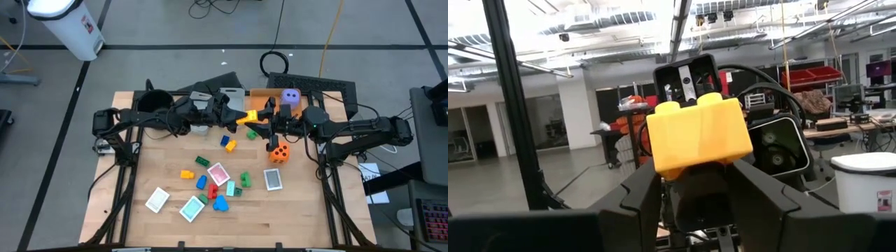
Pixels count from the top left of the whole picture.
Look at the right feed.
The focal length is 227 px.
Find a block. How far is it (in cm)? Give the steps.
Location: (698, 132)
Opposite edges: (650, 145), (745, 122)
Size in pixels = sqrt((745 - 650)^2 + (145 - 122)^2) = 98 px
Physical size: about 3.6 cm
Depth = focal length * physical size / size in pixels = 227 * 3.6 / 98 = 8.3 cm
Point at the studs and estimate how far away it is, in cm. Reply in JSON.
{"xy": [710, 99], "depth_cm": 8.9}
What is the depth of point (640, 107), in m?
2.46
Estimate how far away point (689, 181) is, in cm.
9.6
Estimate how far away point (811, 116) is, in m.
2.90
